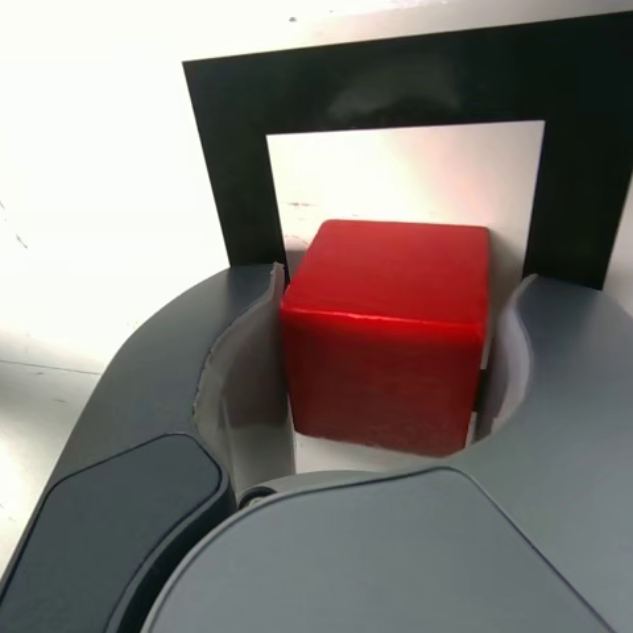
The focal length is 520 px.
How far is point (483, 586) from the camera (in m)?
0.05
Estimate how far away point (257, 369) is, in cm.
10.4
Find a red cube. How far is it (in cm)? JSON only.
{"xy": [384, 302], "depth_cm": 10.2}
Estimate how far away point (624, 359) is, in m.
0.08
